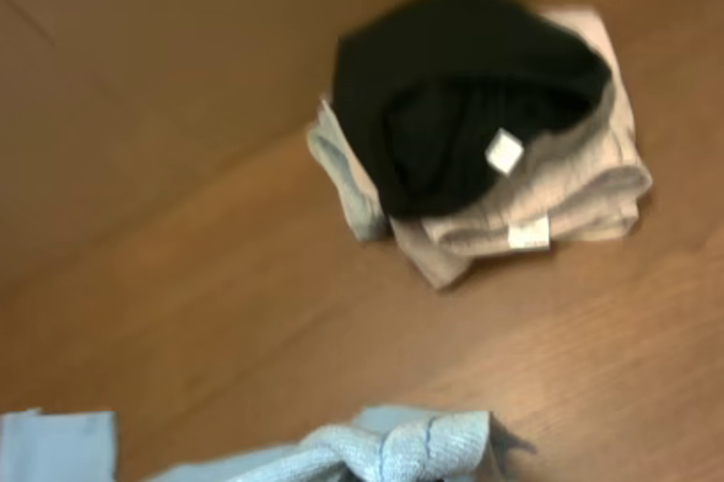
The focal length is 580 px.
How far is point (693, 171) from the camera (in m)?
0.558
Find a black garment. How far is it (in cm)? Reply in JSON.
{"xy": [459, 69], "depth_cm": 49.1}
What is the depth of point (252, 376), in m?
0.609
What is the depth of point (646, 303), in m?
0.520
